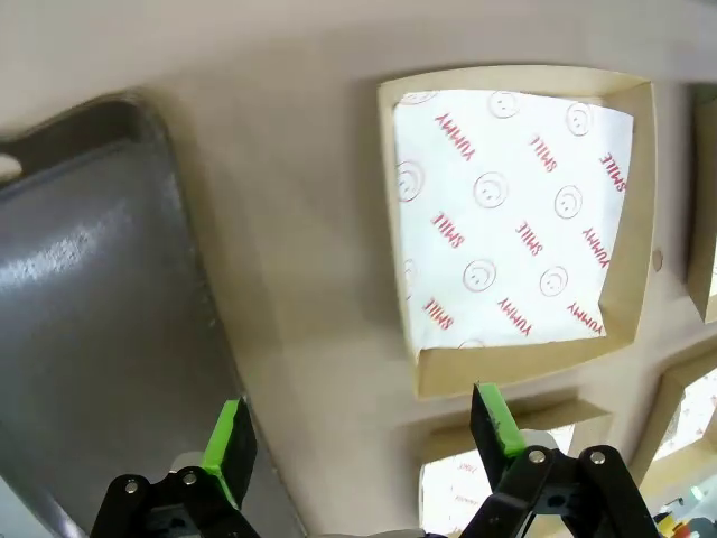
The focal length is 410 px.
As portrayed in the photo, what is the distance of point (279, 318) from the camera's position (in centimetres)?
20.5

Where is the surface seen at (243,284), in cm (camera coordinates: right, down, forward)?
(-5.6, 0.5, 19.7)

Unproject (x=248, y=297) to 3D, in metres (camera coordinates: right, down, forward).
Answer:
(-0.055, 0.012, 0.199)

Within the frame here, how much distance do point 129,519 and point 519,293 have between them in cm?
20.0

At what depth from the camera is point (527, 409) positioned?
0.239m

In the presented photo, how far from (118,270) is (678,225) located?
32.9 cm

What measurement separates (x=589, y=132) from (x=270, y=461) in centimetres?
26.8

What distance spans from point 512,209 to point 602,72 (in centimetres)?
8.3

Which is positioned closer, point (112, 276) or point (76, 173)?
point (76, 173)

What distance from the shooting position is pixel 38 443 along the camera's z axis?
0.237 meters

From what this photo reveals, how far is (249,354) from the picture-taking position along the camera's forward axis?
21.2 cm

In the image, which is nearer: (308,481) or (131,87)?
(131,87)

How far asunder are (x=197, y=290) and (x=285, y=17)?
0.137 meters

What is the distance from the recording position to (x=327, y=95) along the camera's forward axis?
167 millimetres

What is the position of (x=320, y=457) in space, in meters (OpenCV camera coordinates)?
(-0.023, 0.119, 0.243)

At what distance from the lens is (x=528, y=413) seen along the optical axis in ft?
0.785

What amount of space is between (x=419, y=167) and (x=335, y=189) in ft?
0.131

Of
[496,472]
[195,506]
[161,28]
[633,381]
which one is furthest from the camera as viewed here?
[633,381]

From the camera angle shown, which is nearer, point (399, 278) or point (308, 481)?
point (399, 278)

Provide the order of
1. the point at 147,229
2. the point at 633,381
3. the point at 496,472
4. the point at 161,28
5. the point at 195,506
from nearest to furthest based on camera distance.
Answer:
the point at 195,506
the point at 496,472
the point at 161,28
the point at 147,229
the point at 633,381

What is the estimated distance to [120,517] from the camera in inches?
2.68

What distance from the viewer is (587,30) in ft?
0.513

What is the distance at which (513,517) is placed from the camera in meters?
0.074
